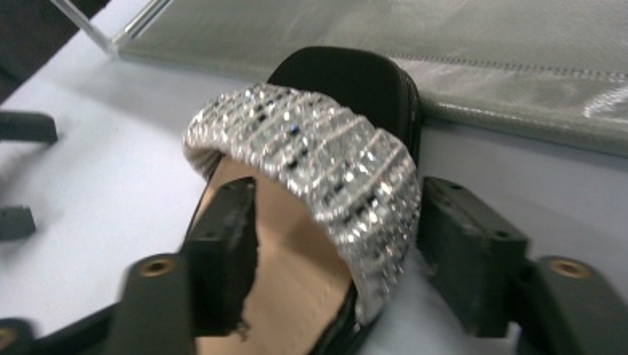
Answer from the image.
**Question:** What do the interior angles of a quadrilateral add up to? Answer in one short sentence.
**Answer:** They add up to 360 degrees.

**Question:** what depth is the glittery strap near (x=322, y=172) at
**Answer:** 8.6 centimetres

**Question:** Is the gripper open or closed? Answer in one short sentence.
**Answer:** The gripper is open, with its jaws apart.

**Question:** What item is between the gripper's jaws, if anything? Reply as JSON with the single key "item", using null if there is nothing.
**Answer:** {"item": "sandal"}

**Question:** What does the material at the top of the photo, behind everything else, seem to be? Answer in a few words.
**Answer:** Sheer, mesh-like fabric

